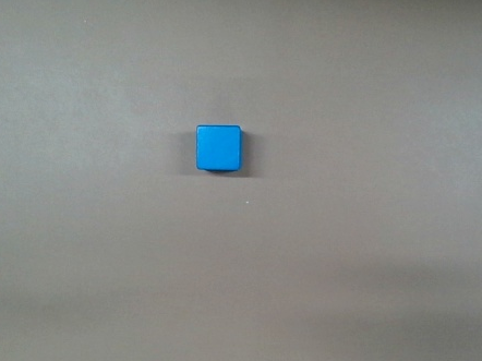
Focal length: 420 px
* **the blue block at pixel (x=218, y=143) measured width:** 5.0 cm
